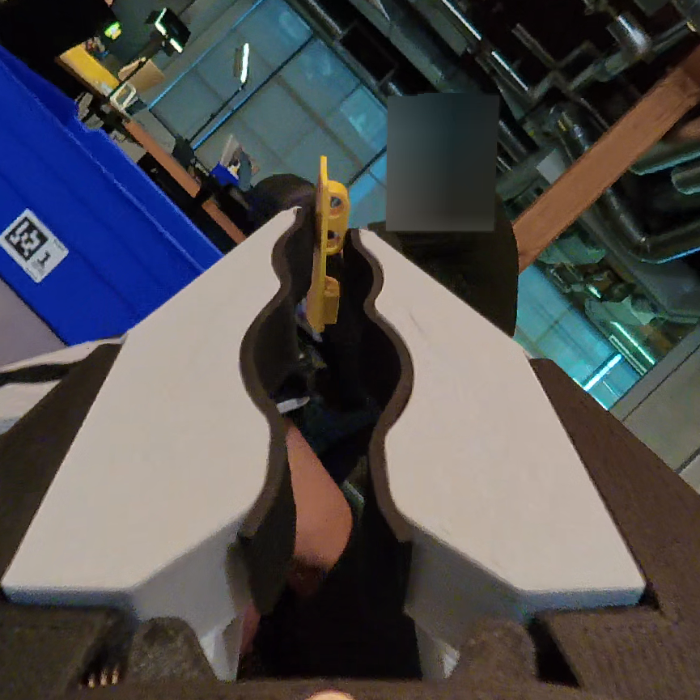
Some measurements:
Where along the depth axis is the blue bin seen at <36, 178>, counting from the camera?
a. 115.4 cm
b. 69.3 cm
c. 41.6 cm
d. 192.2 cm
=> c.
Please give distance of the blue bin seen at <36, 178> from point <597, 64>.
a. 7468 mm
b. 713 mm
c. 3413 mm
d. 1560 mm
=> c.
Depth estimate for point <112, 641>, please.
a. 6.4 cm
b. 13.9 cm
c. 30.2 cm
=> a.
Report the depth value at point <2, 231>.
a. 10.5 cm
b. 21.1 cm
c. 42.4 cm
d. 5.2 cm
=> c.
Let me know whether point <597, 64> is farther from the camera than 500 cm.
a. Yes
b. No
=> b.
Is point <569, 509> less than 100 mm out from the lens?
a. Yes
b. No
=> a.
